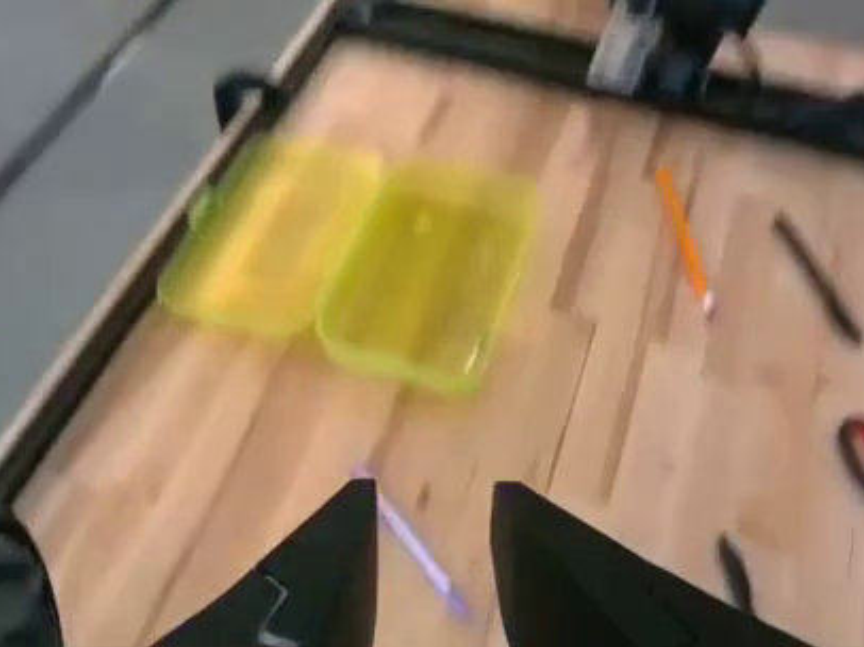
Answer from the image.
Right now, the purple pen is 38.2 cm from the gripper tips.
